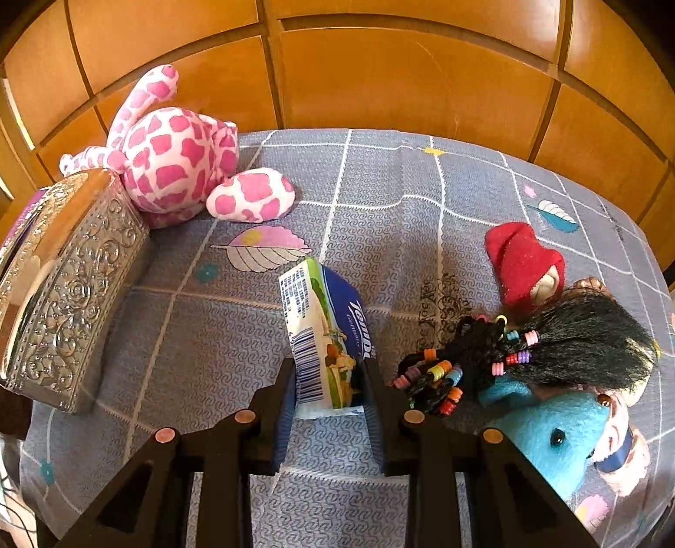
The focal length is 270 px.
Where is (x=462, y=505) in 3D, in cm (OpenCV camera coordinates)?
(7.3, 12.7, 9.4)

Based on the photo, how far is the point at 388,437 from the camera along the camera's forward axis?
0.07 metres

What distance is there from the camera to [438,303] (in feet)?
0.57

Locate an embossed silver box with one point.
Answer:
[61,287]

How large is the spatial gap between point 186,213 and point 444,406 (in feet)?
0.82

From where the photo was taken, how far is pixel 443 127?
322mm

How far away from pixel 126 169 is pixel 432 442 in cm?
23.6

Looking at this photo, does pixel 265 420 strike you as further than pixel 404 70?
No

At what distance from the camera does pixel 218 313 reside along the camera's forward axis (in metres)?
0.17

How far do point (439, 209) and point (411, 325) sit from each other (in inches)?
4.65

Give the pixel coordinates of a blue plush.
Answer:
[559, 429]

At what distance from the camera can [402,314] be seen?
0.17m

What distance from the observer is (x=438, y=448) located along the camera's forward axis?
5.9 centimetres

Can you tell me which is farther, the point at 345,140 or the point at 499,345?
the point at 345,140

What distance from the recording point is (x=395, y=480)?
0.360 ft

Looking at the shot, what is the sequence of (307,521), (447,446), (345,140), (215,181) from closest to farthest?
1. (447,446)
2. (307,521)
3. (215,181)
4. (345,140)

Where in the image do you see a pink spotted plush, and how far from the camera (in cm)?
[178,161], 15.4 cm

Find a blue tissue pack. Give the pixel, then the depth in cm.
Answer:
(329,334), 11.0 cm

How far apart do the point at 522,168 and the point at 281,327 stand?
1.193 ft

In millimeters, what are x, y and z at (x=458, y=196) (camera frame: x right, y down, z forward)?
(119, -79, 238)

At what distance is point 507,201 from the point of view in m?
0.24
